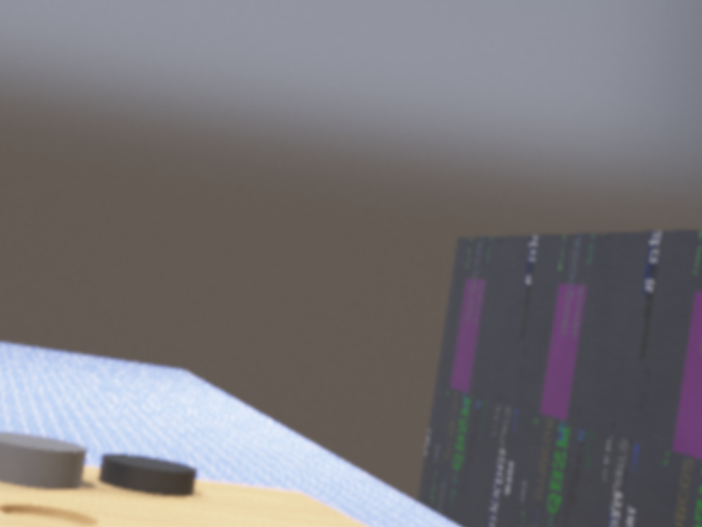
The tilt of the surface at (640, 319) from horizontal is 90°.
